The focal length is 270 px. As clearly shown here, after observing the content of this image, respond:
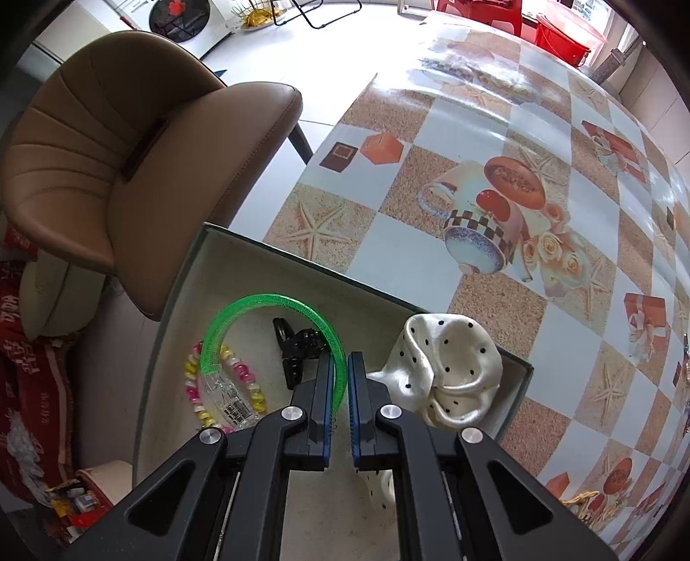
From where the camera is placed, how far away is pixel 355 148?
6.94 inches

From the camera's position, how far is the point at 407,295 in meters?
0.16

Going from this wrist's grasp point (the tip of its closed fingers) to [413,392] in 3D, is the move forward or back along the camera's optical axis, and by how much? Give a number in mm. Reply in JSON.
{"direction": "back", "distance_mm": 25}

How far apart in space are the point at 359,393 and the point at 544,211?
0.591ft

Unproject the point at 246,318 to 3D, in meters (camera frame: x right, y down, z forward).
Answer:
(-0.060, 0.016, 0.167)

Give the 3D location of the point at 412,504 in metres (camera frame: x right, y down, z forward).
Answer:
(0.016, 0.046, 0.043)

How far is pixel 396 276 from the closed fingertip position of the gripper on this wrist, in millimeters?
66

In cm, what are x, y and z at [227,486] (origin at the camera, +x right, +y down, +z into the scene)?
(-3.2, 5.5, 5.7)

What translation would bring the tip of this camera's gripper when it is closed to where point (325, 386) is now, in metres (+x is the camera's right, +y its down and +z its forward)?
(-0.006, -0.003, -0.037)

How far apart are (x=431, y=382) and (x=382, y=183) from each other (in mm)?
132

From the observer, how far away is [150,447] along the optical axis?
0.16 m

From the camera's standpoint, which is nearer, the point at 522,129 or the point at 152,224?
the point at 522,129

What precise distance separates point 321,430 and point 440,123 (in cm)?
21.7

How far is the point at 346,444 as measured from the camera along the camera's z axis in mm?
145

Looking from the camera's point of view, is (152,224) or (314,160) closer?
(314,160)

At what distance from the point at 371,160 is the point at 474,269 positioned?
103 millimetres

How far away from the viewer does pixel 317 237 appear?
0.564ft

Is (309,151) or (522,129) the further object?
(309,151)

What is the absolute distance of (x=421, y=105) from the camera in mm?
171

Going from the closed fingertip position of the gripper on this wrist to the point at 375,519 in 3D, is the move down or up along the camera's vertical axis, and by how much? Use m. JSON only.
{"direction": "down", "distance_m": 0.120}

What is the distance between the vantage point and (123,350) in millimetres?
908

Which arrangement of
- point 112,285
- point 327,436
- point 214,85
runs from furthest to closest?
1. point 112,285
2. point 214,85
3. point 327,436

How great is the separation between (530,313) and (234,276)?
20.0 cm

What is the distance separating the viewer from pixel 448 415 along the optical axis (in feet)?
0.33

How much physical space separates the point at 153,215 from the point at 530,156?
53.1 centimetres

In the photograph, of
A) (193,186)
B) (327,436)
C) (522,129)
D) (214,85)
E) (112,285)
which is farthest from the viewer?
(112,285)

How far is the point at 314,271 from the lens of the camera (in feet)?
0.44
